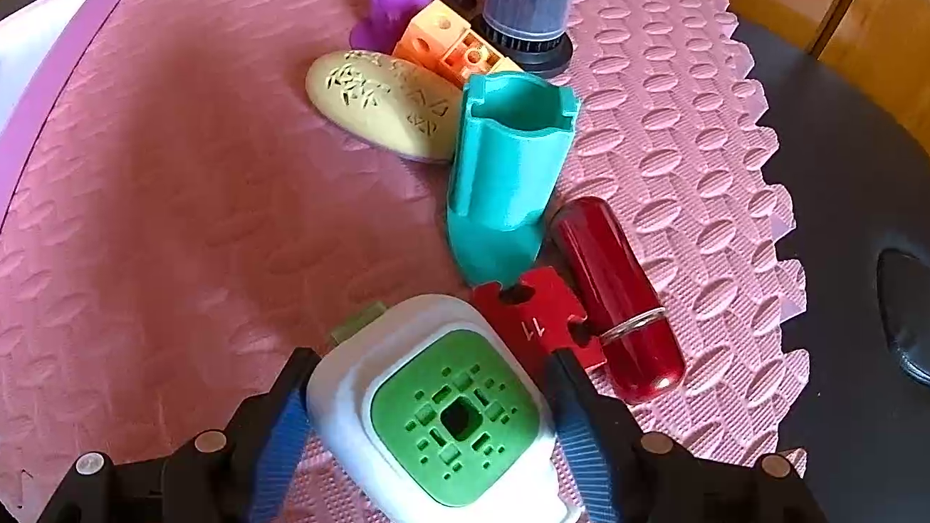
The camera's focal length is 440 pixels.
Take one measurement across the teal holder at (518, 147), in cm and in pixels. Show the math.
Real size ≈ 3.4 cm
Opposite edges: (451, 171), (553, 187)
Apparent size = √((553 − 451)² + (187 − 171)²) = 103 px
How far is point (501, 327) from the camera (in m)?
0.130
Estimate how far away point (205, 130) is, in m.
0.188
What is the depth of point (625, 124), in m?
0.194
